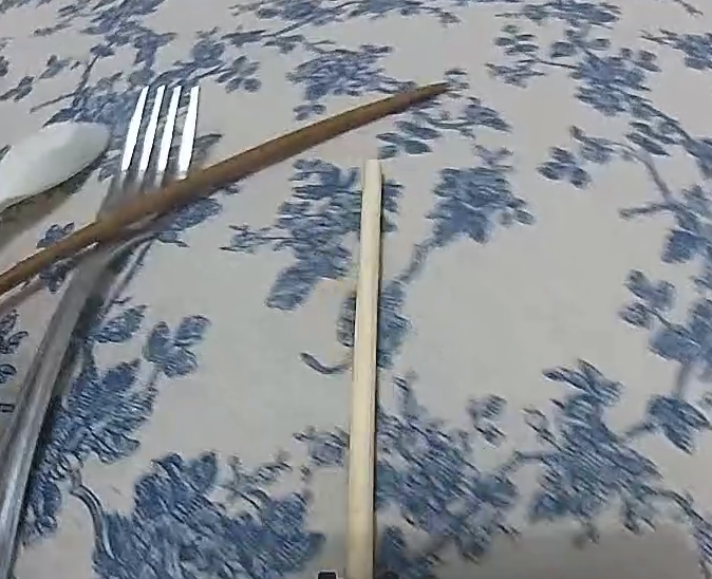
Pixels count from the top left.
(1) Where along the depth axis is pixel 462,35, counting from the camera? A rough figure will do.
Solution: 11 in
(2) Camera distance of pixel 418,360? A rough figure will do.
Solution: 6 in
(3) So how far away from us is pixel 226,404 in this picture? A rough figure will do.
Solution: 6 in
